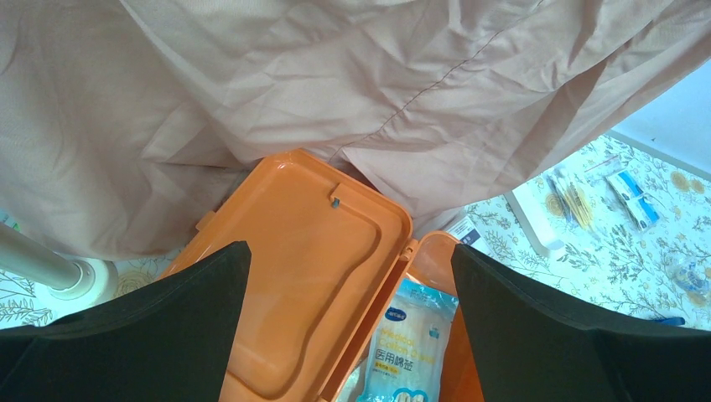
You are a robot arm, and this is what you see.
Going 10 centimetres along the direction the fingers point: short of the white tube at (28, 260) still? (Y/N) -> N
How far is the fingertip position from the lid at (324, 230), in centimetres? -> 19.0 centimetres
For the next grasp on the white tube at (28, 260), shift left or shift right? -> left
